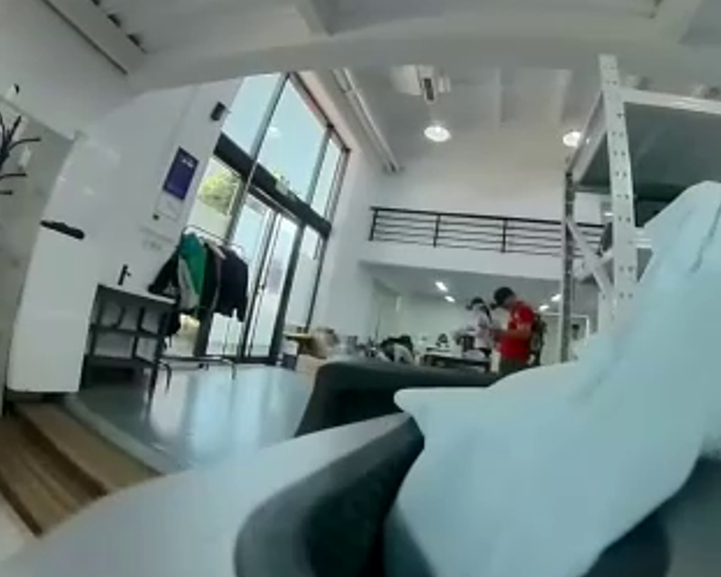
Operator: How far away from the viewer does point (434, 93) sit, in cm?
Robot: 513.0 centimeters
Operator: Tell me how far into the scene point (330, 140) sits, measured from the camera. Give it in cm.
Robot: 623.1 centimeters
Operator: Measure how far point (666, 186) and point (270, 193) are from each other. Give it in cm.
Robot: 485.8 centimeters
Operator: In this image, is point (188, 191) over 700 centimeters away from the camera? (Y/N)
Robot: N
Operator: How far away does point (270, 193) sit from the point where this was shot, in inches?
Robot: 194.8 inches
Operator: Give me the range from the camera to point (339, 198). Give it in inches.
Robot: 264.0 inches
